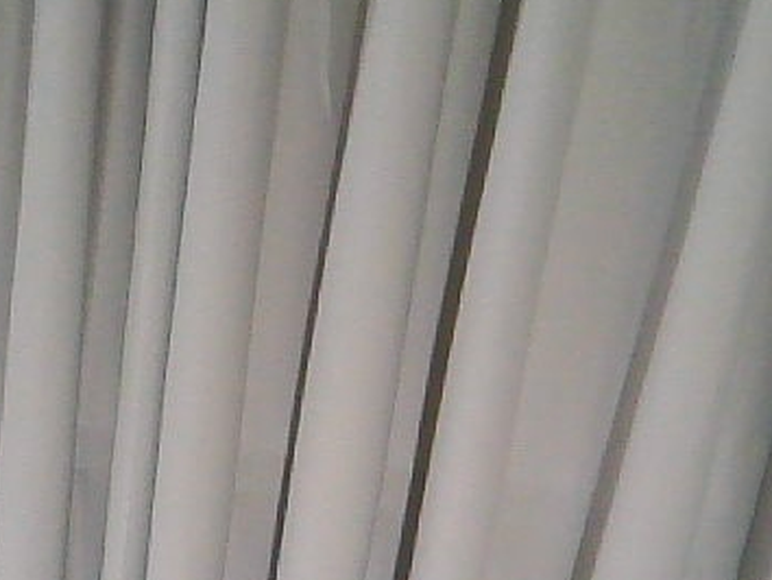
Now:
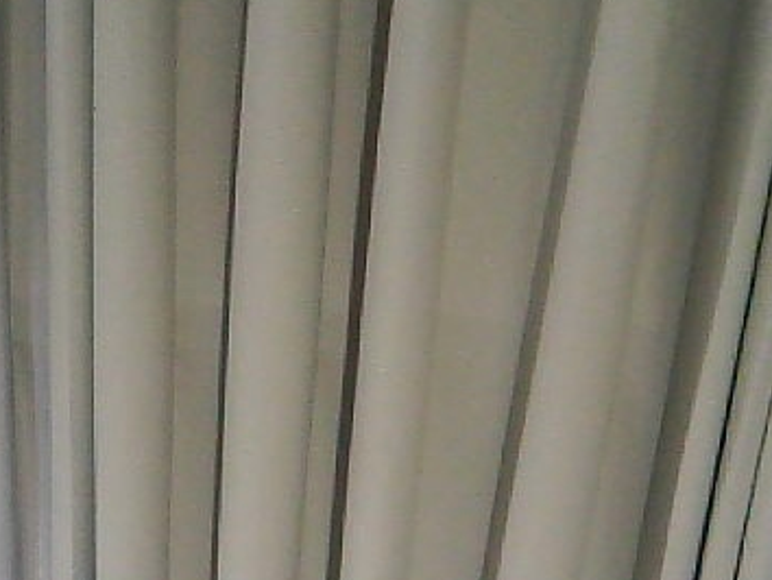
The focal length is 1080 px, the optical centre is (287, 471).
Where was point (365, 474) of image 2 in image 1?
out of view
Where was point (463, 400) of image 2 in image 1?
[524, 570]
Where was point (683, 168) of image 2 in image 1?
[769, 364]
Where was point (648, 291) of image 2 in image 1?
[724, 481]
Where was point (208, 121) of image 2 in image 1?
[290, 276]
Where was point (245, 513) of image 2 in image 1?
out of view
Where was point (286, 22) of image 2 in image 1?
[378, 193]
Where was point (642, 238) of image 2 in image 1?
[721, 429]
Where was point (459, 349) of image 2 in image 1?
[523, 520]
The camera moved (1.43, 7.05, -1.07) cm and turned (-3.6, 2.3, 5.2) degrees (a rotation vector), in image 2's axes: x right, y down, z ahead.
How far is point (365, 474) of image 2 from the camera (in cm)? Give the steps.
Match in image 1: out of view, so can't triangulate
Estimated depth ≈ 89.6 cm
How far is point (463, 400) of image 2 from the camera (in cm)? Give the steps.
Match in image 1: (524, 570)
Lens distortion: small
Corrected for the turn = (524, 570) rotated by (3.6, -2.3, -5.2) degrees = (483, 482)
Disparity in y = 482 - 400 = 82 px
Pixels from centre = 482 - 471 = 11 px
Depth = (focal length · move down - pixels from centre · move ahead) / disparity = (1080 · 7.05 - 11 · (-1.07)) / 82 = (7614 - (-11.77)) / 82 = 7625.77 / 82 = 93.0 cm
